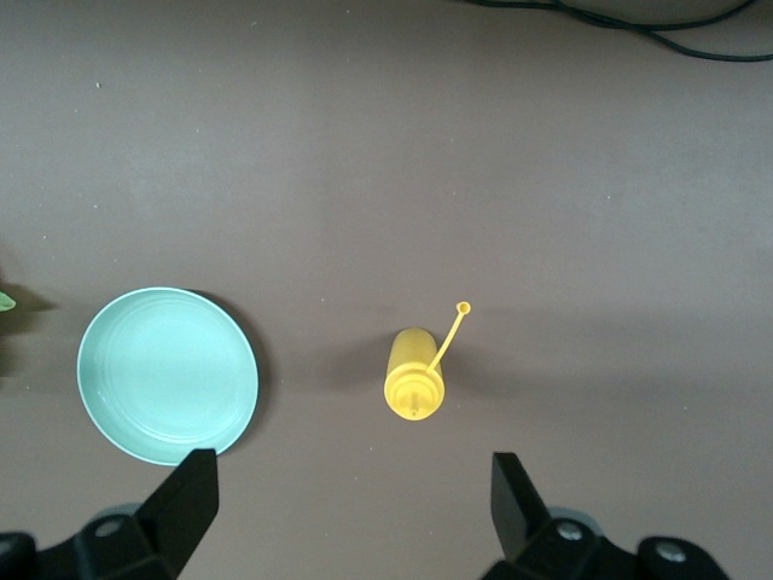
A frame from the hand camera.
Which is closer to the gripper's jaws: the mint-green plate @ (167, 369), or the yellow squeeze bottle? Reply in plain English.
It's the yellow squeeze bottle.

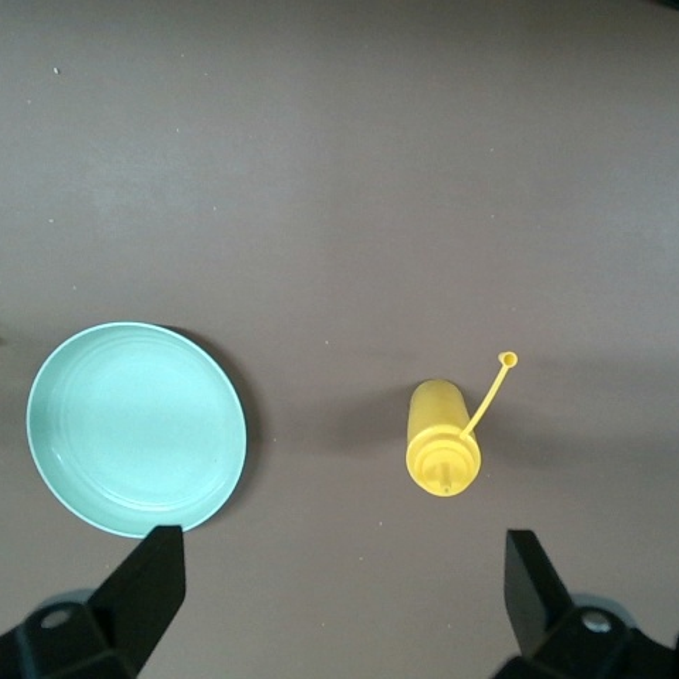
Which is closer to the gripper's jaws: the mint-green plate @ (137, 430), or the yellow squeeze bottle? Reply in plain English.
It's the yellow squeeze bottle.

